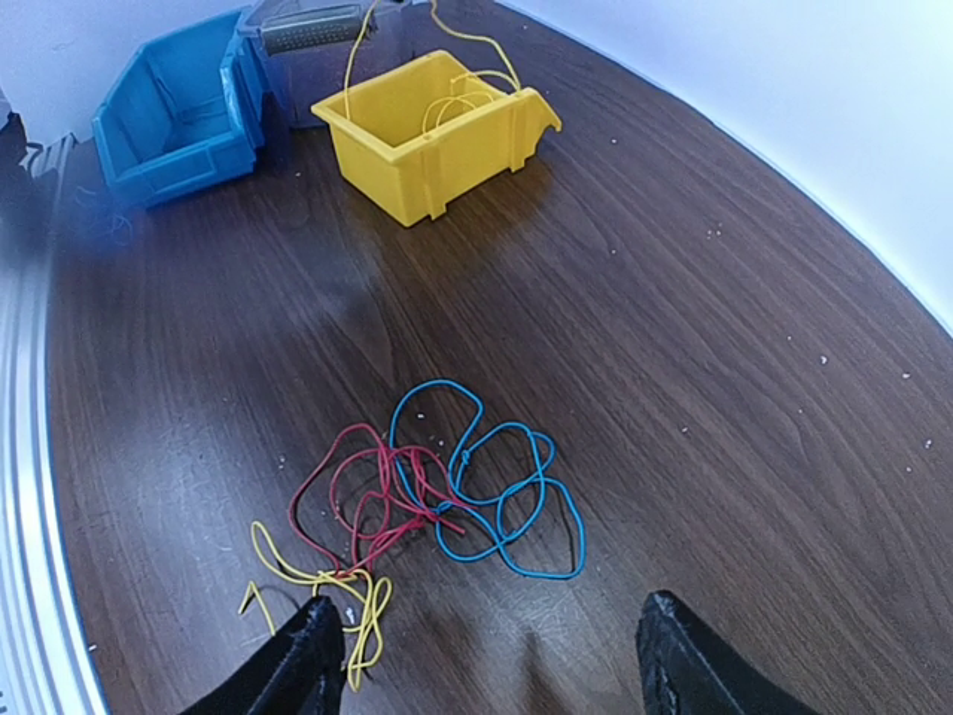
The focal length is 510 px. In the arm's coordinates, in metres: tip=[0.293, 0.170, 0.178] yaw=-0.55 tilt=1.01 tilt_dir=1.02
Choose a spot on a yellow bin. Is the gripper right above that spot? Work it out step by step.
Yellow bin: at (411, 167)
Spot straight below the gripper: (491, 644)
Offset right in the image ~ -0.052 m
Offset up in the image ~ 0.291 m
Image right, in the arm's axes = (cos(yaw), sin(yaw)) = (cos(-0.55), sin(-0.55)) = (0.853, -0.523)
Image up, in the arm's axes = (-sin(yaw), cos(yaw)) = (0.523, 0.853)
Move = offset right * image right + offset up * image up = -0.052 * (0.853, -0.523) + 0.291 * (0.523, 0.853) = (0.108, 0.275) m
Target = tip + move = (0.293, 0.170) + (0.108, 0.275) = (0.401, 0.445) m
Length of the move = sqrt(0.108**2 + 0.275**2) = 0.295 m
Lined up (within 0.02 m)? 0.295 >= 0.02, so no
